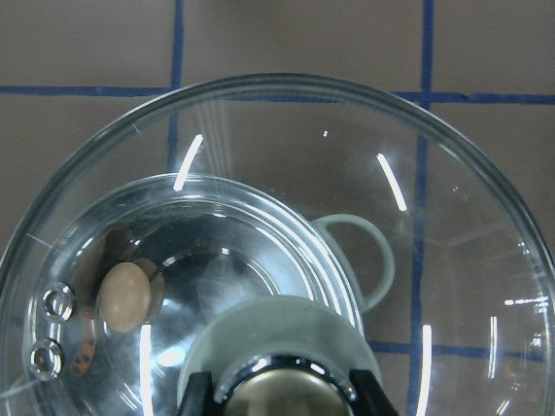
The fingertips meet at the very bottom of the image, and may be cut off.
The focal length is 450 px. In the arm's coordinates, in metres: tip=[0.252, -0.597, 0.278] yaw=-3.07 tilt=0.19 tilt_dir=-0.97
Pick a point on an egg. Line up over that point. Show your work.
Egg: pixel (128, 313)
Going straight down, the gripper lands at: (280, 399)
Offset right in the picture ≈ -0.087 m
Offset up in the picture ≈ 0.021 m
Picture right, in the arm's axes = (cos(yaw), sin(yaw)) = (cos(-3.07), sin(-3.07)) = (-0.997, -0.072)
Picture up, in the arm's axes = (-sin(yaw), cos(yaw)) = (0.072, -0.997)
Move = offset right * picture right + offset up * picture up = -0.087 * (-0.997, -0.072) + 0.021 * (0.072, -0.997) = (0.088, -0.015) m
New position = tip + move = (0.252, -0.597) + (0.088, -0.015) = (0.340, -0.612) m
Length of the move = sqrt(0.088^2 + (-0.015)^2) = 0.089 m
Lined up to begin with (within 0.02 m)? 0.089 >= 0.02, so no
